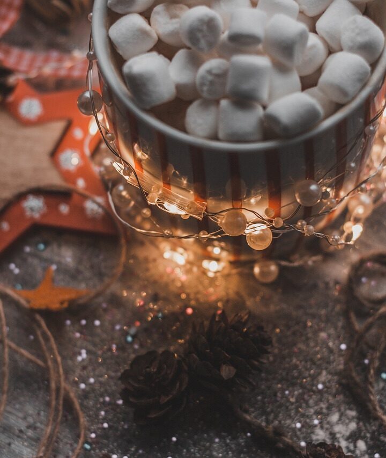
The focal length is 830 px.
### Tell me how long the mini marshmallow at [293, 114] is, end to end. Give it in centimeters.
1.5 cm

### Determine the physical width of the pine cone at [227, 351]. Give it in centimeters.
2.4 cm

### Any idea how wide the mini marshmallow at [293, 114] is, in centimeters?
1.1 cm

### How long do you think the wooden star point at [50, 294] is, in centimeters?
2.5 cm

